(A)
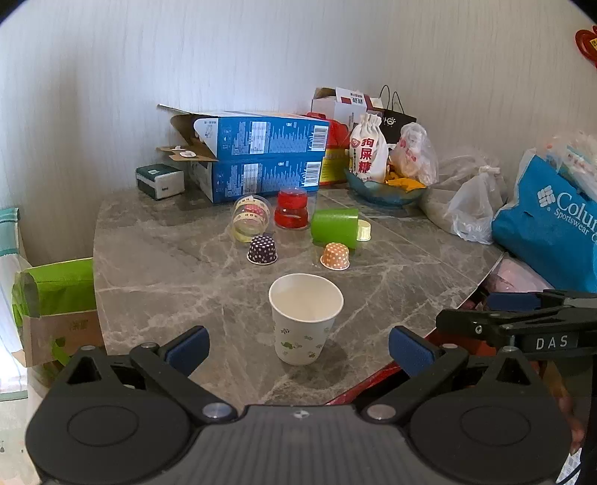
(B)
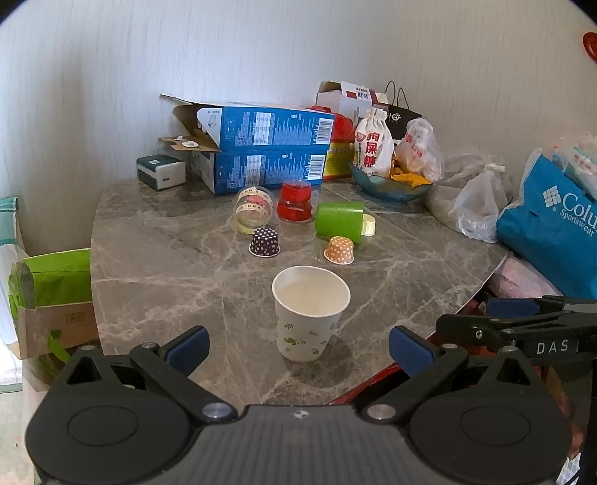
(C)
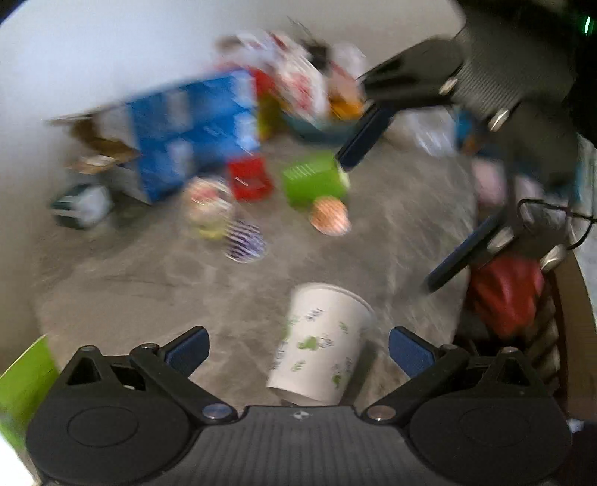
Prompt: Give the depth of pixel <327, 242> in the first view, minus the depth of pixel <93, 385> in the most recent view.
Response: 17.3 in

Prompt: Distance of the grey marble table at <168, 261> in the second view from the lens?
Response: ~15.2 in

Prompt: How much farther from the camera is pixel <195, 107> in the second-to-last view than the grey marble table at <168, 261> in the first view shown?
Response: 8.7 in

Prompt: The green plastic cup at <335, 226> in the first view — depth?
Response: ~18.8 in

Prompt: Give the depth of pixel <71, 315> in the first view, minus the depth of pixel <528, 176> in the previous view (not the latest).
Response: -6.3 in

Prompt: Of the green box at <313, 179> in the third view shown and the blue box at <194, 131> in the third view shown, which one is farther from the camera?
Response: the blue box

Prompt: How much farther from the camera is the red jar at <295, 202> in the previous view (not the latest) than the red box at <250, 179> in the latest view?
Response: 4.2 in

